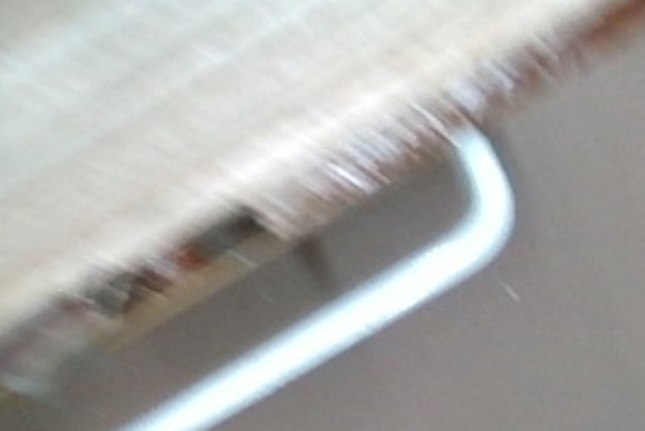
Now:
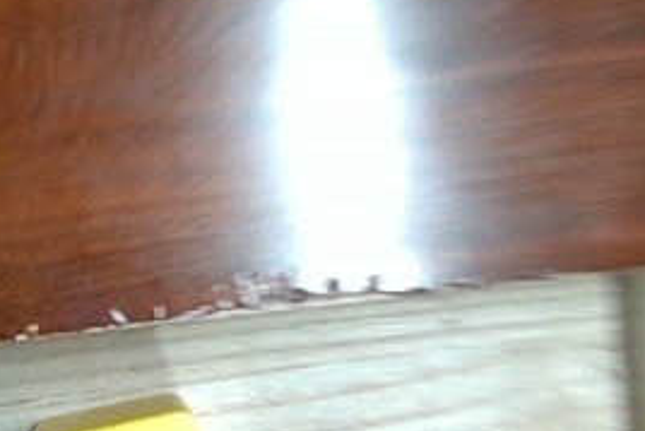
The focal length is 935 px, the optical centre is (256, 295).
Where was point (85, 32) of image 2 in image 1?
out of view
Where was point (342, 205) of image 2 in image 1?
out of view
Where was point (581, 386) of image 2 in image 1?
out of view
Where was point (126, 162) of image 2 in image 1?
out of view
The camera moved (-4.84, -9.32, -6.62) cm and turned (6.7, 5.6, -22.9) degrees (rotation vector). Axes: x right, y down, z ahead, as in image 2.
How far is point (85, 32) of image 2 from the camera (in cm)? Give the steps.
Same point in image 1: out of view, so can't triangulate
Depth ≈ 23.2 cm
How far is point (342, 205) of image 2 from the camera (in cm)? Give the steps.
Same point in image 1: out of view, so can't triangulate
Depth ≈ 24.0 cm
